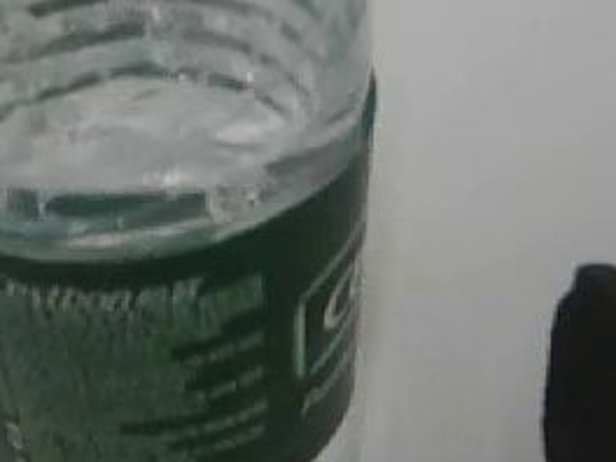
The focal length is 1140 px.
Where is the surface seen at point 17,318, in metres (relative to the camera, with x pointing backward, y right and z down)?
(-0.127, -0.032, 0.010)

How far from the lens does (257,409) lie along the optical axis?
144mm

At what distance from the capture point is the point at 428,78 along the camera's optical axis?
254mm

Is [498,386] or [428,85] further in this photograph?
[428,85]

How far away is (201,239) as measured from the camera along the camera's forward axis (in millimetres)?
121

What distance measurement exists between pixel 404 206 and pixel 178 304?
0.11 meters

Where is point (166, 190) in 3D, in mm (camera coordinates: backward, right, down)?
(-117, -14, -4)

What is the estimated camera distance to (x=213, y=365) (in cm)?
13.4

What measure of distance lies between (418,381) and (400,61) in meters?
0.08

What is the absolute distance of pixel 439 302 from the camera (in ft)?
0.70

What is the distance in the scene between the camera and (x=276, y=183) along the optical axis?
12.2 cm

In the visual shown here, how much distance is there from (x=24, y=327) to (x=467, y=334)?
0.331 feet

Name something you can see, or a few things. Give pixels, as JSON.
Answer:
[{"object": "bottle", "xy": [113, 183]}]

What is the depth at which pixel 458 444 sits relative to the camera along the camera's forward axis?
0.20 m

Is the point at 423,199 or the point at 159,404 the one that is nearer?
the point at 159,404

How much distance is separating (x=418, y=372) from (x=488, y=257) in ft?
0.10

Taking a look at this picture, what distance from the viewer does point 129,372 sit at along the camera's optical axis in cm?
13.2

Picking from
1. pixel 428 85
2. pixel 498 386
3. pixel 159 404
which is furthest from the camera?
pixel 428 85
